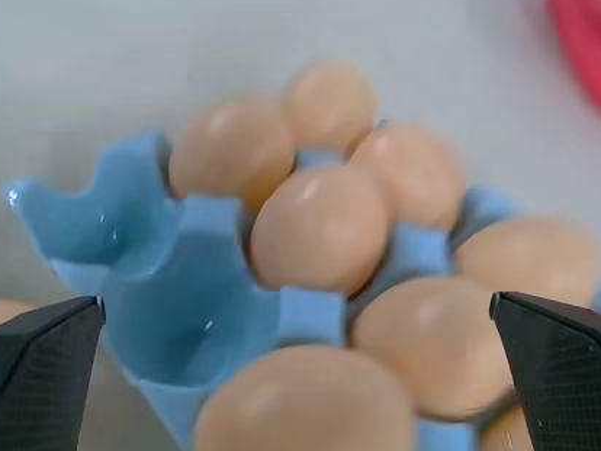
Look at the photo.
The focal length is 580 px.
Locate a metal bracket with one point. not in the image
